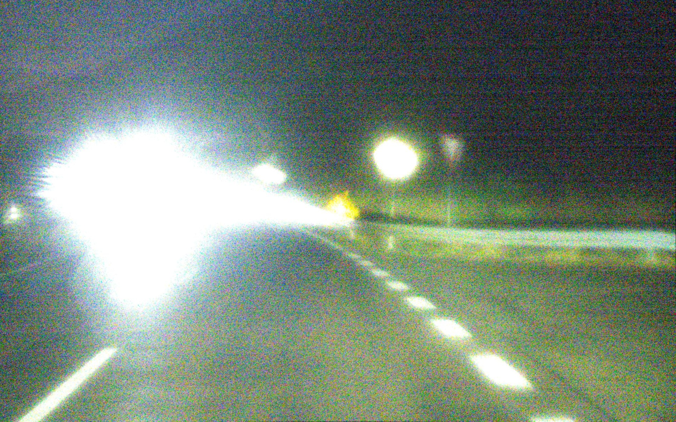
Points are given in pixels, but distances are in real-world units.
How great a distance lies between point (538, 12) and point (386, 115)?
550 cm

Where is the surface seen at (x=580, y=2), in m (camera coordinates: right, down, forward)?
(6.86, -5.68, 33.81)

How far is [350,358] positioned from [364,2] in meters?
26.3

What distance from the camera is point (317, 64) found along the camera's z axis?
36556mm

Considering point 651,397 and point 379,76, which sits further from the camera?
point 379,76

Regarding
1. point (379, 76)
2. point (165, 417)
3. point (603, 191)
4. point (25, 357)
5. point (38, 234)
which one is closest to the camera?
point (165, 417)

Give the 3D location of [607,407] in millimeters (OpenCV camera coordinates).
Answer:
(1929, 1412, 8555)

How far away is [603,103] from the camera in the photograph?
118ft

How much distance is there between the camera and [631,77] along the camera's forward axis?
30.8 metres

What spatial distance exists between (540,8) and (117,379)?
87.8ft

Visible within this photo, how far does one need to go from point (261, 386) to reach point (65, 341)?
3502 mm

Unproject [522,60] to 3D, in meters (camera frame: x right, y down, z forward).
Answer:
(5.49, -4.26, 35.42)

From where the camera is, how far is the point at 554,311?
15774 millimetres

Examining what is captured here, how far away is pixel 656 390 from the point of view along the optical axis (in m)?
9.18

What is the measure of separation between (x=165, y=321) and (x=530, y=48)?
23712 mm

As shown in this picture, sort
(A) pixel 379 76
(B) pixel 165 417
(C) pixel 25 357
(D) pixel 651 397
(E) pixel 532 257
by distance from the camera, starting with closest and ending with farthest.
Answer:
(B) pixel 165 417 < (D) pixel 651 397 < (C) pixel 25 357 < (E) pixel 532 257 < (A) pixel 379 76

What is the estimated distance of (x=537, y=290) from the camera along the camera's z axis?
1863 centimetres

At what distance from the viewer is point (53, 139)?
124 ft

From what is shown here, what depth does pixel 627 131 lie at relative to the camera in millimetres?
35834

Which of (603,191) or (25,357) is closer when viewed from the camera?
(25,357)

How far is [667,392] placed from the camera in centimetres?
911

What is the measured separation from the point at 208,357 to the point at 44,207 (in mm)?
19853

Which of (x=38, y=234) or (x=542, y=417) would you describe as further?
(x=38, y=234)
